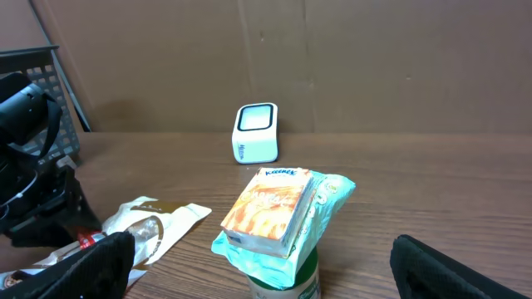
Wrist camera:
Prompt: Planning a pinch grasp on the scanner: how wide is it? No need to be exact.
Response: 9 cm

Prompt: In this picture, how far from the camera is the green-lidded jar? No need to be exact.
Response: 22 cm

